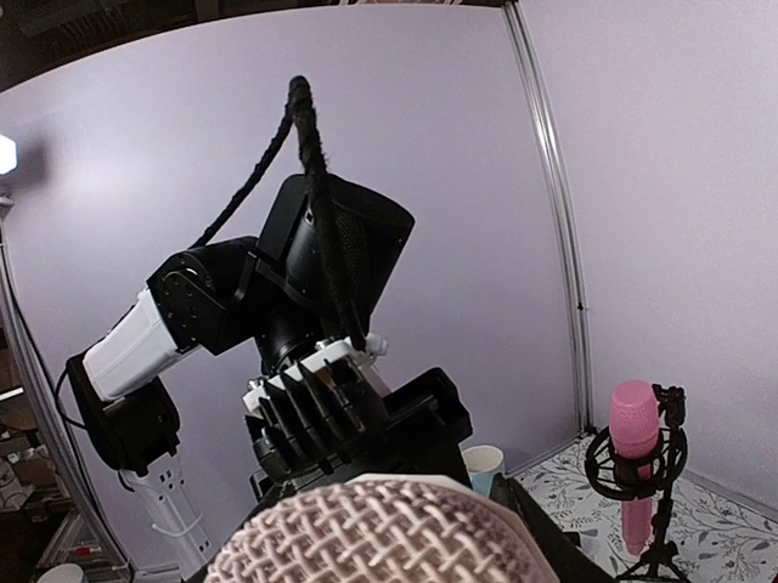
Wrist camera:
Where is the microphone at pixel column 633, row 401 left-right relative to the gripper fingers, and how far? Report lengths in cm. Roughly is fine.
19cm right
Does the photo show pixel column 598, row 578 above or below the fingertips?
below
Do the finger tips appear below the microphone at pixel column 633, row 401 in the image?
yes
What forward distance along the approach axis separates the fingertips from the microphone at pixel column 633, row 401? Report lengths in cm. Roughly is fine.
15cm
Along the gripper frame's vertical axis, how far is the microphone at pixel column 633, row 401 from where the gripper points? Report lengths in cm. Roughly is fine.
11cm down
